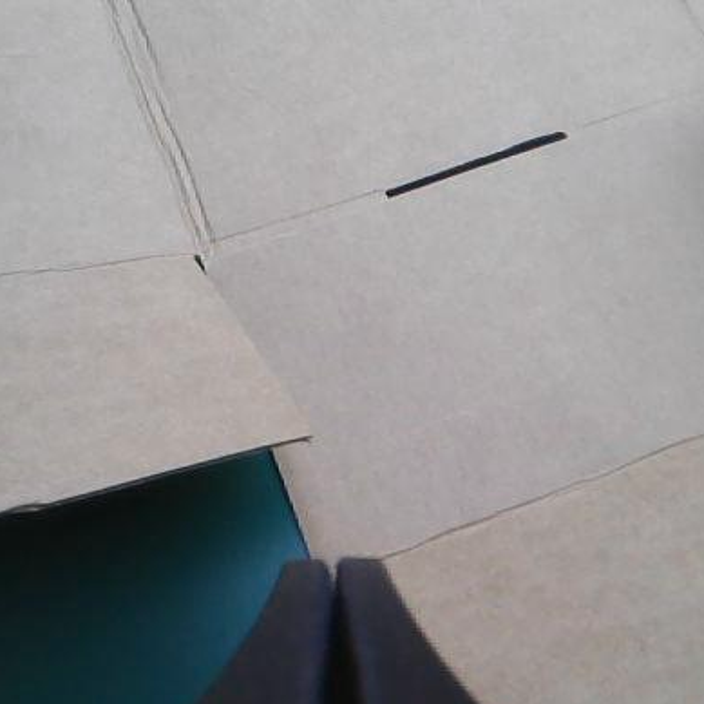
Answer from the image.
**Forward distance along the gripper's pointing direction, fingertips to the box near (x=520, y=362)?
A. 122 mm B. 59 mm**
A. 122 mm

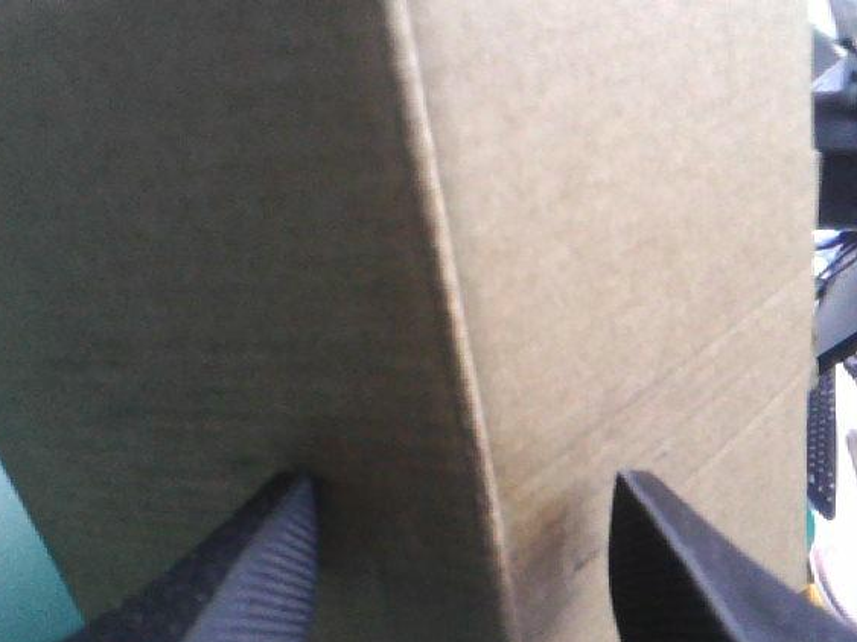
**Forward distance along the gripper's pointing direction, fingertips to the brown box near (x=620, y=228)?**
24 mm

